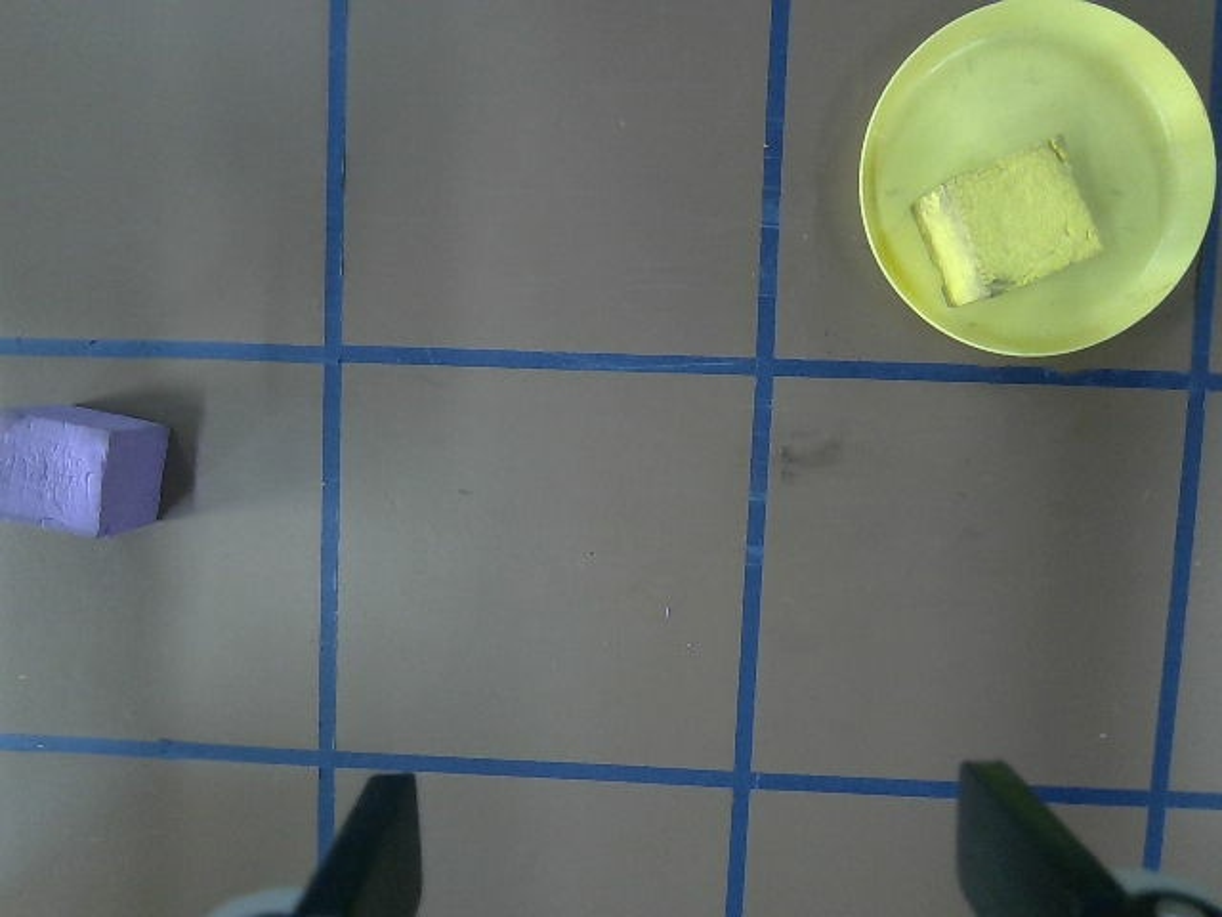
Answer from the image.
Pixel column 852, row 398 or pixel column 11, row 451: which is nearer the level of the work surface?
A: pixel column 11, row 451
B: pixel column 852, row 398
B
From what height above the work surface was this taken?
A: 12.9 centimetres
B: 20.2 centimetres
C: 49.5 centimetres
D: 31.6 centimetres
C
